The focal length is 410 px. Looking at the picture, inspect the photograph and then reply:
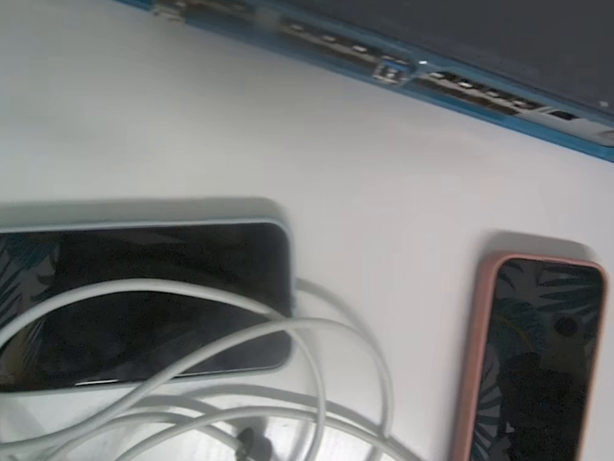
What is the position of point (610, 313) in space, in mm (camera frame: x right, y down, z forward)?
(177, 46, 252)

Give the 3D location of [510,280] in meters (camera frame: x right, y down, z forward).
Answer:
(0.108, 0.025, 0.227)

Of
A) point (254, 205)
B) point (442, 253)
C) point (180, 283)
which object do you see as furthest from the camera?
point (442, 253)

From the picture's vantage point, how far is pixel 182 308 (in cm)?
19.2

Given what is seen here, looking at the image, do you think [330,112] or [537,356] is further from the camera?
[537,356]

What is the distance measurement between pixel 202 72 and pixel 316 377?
0.502 feet

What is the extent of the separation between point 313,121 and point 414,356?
5.14 inches

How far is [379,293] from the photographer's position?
222mm

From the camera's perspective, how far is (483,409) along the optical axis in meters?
0.229

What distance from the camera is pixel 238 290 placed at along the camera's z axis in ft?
0.650

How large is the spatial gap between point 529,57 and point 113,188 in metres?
0.192

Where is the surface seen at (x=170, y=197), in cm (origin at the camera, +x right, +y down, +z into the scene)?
(-6.7, -1.4, 19.7)

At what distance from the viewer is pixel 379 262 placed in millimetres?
221

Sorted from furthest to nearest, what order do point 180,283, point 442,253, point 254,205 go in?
point 442,253, point 254,205, point 180,283

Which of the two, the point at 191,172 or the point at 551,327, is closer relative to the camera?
the point at 191,172

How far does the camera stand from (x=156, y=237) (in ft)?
0.617

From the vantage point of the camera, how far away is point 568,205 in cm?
24.0

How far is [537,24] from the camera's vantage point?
0.181 m

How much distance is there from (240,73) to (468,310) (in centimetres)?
16.9

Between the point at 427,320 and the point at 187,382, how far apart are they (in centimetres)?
13.1

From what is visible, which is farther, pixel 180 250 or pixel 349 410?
pixel 349 410

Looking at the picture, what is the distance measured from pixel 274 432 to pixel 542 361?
152mm

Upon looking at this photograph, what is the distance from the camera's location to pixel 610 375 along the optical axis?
255 mm
